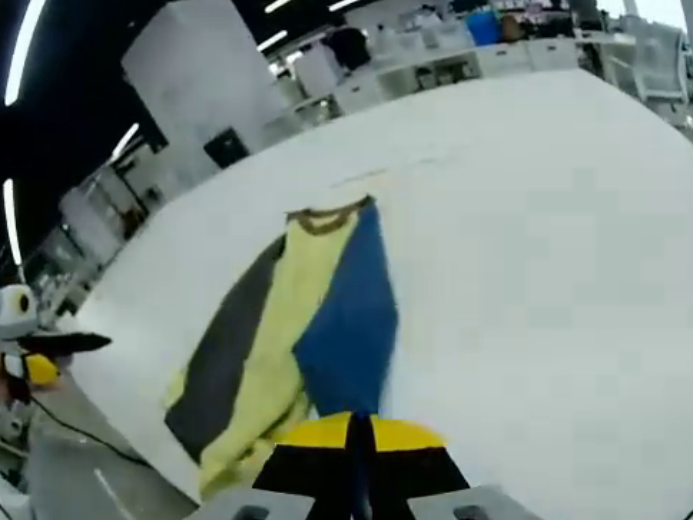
From where the picture was taken, the surface at (105, 225) is about 16.7 feet away.
Taking depth into account, the surface at (527, 227) and the surface at (105, 225) are 24.0 feet apart.
The camera depth at the surface at (527, 227) is 0.9 feet.
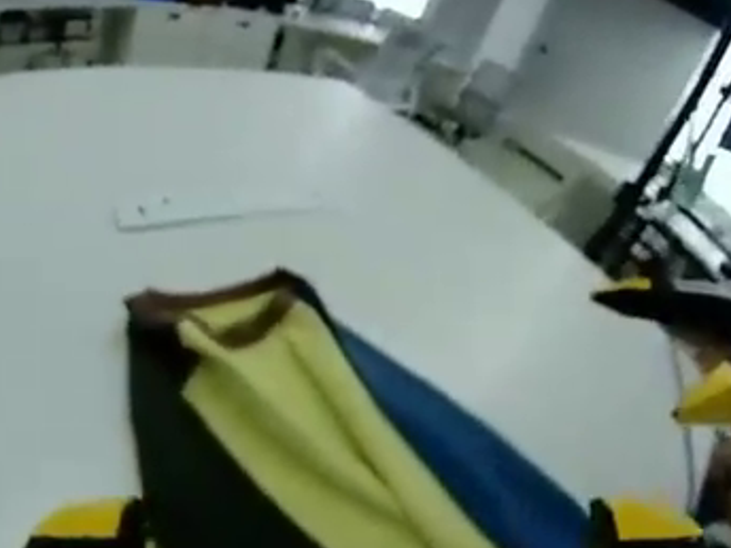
From where the picture was taken, the surface at (302, 137) is about 2.4 feet away.
Taking depth into account, the surface at (406, 47) and the surface at (141, 96) are 6.7 feet apart.
The camera depth at the surface at (32, 151) is 1.5 feet.
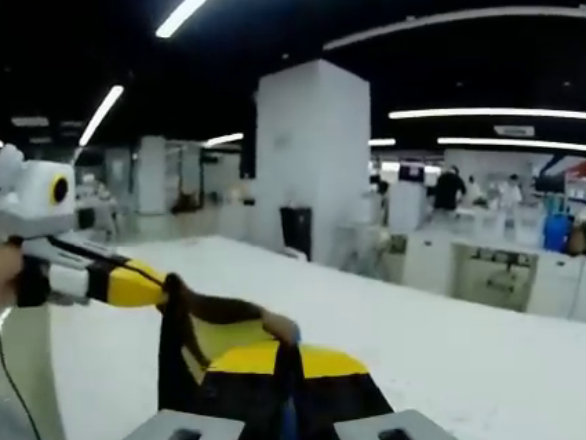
From where the picture was taken, the surface at (463, 166) is about 20.3 feet away.
Taking depth into account, the surface at (310, 95) and the surface at (250, 18) are 3.6 feet apart.
The camera depth at the surface at (514, 364) is 1.7 feet.
